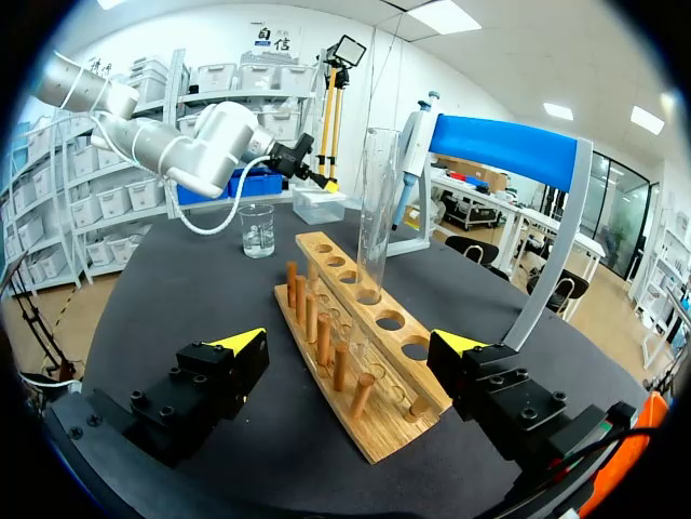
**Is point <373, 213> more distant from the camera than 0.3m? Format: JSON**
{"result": false}

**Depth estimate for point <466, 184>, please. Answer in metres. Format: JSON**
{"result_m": 1.78}

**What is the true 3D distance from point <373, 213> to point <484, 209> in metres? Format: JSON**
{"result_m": 3.58}

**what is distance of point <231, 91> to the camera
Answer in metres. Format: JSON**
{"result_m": 1.17}

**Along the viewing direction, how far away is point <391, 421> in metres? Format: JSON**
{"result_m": 0.14}

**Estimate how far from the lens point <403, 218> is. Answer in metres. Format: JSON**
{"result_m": 2.33}

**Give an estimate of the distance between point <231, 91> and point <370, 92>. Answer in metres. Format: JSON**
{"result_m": 1.67}

